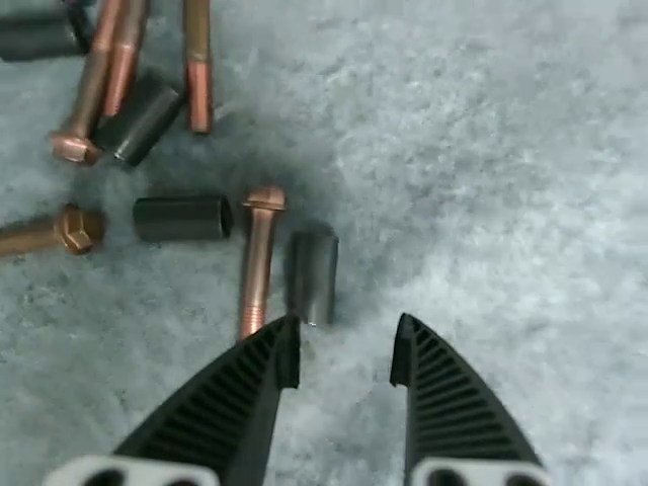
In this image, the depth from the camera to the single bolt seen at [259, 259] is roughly 0.181 m.
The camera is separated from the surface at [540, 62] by 0.189 m.
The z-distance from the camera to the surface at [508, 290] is 0.183 m.
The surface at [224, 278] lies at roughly 0.188 m from the camera.
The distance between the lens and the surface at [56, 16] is 0.188 m.
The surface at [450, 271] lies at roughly 0.183 m from the camera.
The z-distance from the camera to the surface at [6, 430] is 0.190 m.
